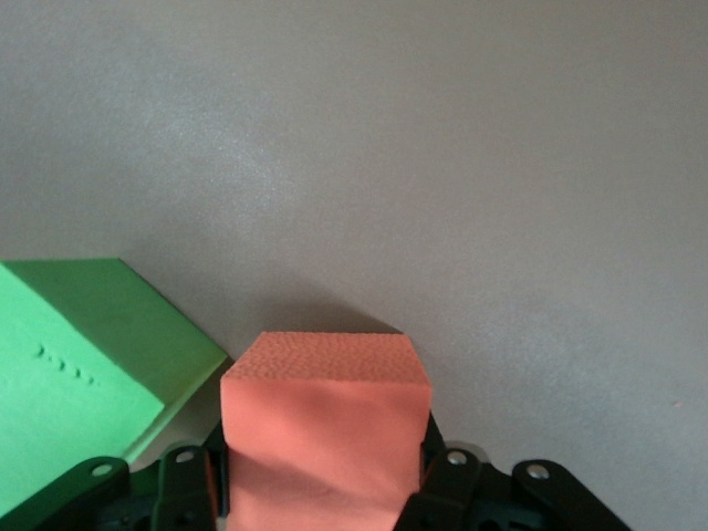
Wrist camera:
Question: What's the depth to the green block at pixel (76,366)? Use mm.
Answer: 120 millimeters

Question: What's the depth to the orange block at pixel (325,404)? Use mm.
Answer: 115 millimeters

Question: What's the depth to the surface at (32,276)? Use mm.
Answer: 123 millimeters

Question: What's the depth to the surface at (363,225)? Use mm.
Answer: 178 millimeters

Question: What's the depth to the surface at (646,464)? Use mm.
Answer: 188 millimeters

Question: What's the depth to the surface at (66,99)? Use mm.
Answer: 172 millimeters

